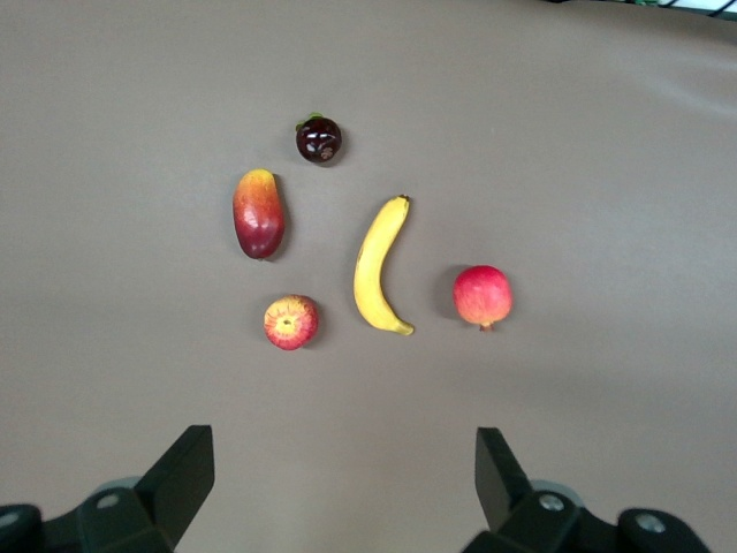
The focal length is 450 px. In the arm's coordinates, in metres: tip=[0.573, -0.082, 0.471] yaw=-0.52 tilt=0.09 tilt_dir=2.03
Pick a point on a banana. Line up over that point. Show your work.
Banana: pixel (372, 304)
Spot straight below the gripper: (390, 314)
Offset right in the picture ~ -0.024 m
Offset up in the picture ~ 0.014 m
Picture right, in the arm's axes = (cos(yaw), sin(yaw)) = (cos(-0.52), sin(-0.52)) = (0.868, -0.497)
Picture up, in the arm's axes = (-sin(yaw), cos(yaw)) = (0.497, 0.868)
Move = offset right * picture right + offset up * picture up = -0.024 * (0.868, -0.497) + 0.014 * (0.497, 0.868) = (-0.014, 0.024) m
New position = tip + move = (0.573, -0.082) + (-0.014, 0.024) = (0.559, -0.058) m
Length of the move = sqrt((-0.014)**2 + 0.024**2) = 0.028 m
Lined up before the move (within 0.02 m)? 0.028 >= 0.02, so no
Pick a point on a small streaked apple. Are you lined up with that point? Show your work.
Small streaked apple: pixel (290, 317)
Spot straight below the gripper: (390, 314)
Offset right in the picture ~ -0.129 m
Offset up in the picture ~ 0.001 m
Picture right, in the arm's axes = (cos(yaw), sin(yaw)) = (cos(-0.52), sin(-0.52)) = (0.868, -0.497)
Picture up, in the arm's axes = (-sin(yaw), cos(yaw)) = (0.497, 0.868)
Move = offset right * picture right + offset up * picture up = -0.129 * (0.868, -0.497) + 0.001 * (0.497, 0.868) = (-0.111, 0.065) m
New position = tip + move = (0.573, -0.082) + (-0.111, 0.065) = (0.462, -0.017) m
Length of the move = sqrt((-0.111)**2 + 0.065**2) = 0.129 m
Lined up (within 0.02 m)? 0.129 >= 0.02, so no
